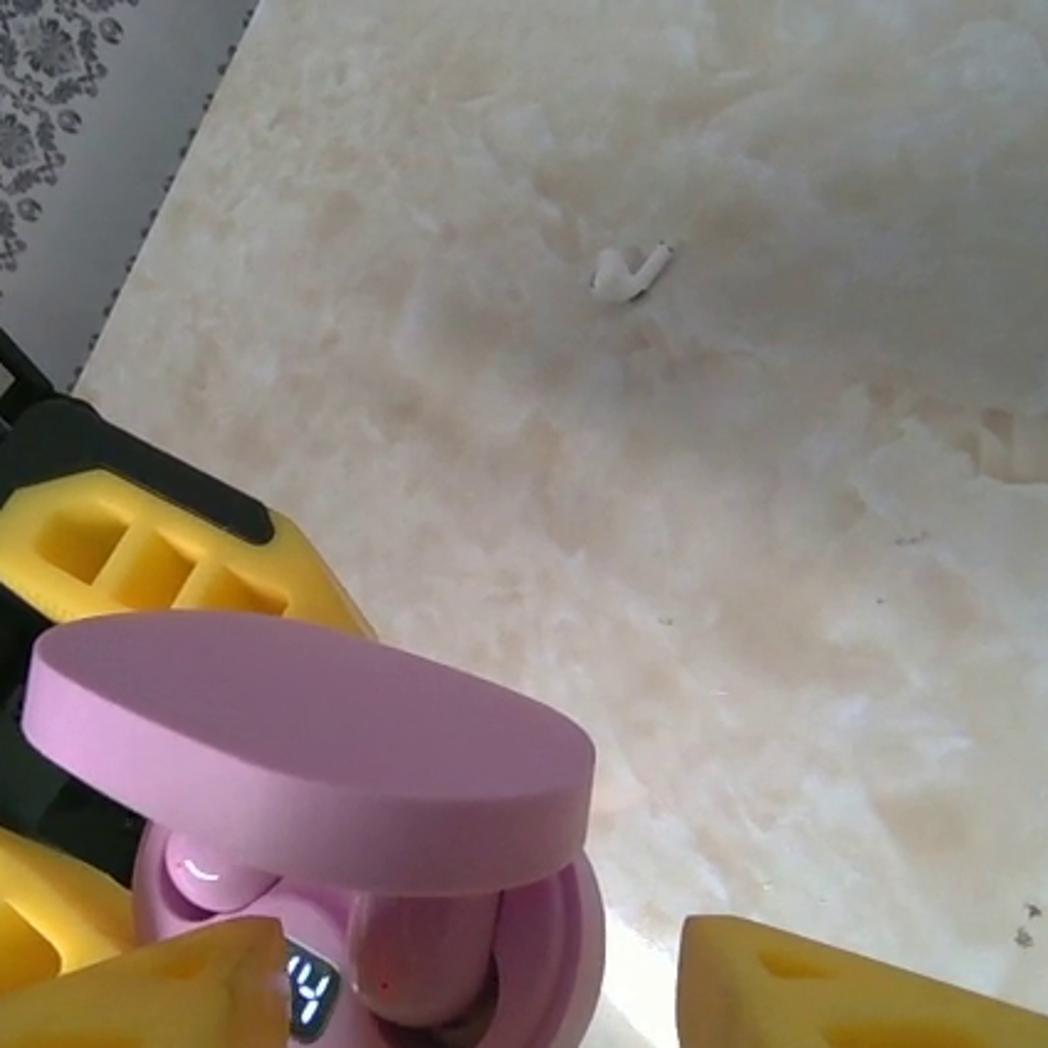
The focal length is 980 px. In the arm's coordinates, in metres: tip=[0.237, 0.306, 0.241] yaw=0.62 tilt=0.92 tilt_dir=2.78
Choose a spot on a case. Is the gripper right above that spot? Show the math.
Case: at (542, 982)
Spot straight below the gripper: (487, 963)
Gap right in the image ≈ 0.004 m
Gap up in the image ≈ -0.002 m
Image right, in the arm's axes = (cos(yaw), sin(yaw)) = (cos(0.62), sin(0.62)) = (0.814, 0.581)
Image up, in the arm's axes = (-sin(yaw), cos(yaw)) = (-0.581, 0.814)
Move = gap right × image right + gap up × image up = 0.004 × (0.814, 0.581) + (-0.002) × (-0.581, 0.814) = (0.004, 0.001) m
Target = tip + move = (0.237, 0.306) + (0.004, 0.001) = (0.241, 0.307) m
Distance to move = √(0.004² + 0.001²) = 0.004 m
Lined up (within 0.02 m)? 0.004 < 0.02, so yes
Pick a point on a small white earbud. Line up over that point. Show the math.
Small white earbud: at (621, 275)
Spot straight below the gripper: (487, 963)
Gap right in the image ≈ -0.092 m (measured in the arm's xy plane; from this camera angle, the point appears right of the landing spot)
Gap up in the image ≈ 0.231 m
Image right, in the arm's axes = (cos(yaw), sin(yaw)) = (cos(0.62), sin(0.62)) = (0.814, 0.581)
Image up, in the arm's axes = (-sin(yaw), cos(yaw)) = (-0.581, 0.814)
Move = gap right × image right + gap up × image up = -0.092 × (0.814, 0.581) + 0.231 × (-0.581, 0.814) = (-0.209, 0.135) m
Target = tip + move = (0.237, 0.306) + (-0.209, 0.135) = (0.028, 0.441) m
Distance to move = √((-0.209)² + 0.135²) = 0.249 m
Lined up already (within 0.02 m)? 0.249 ≥ 0.02, so no
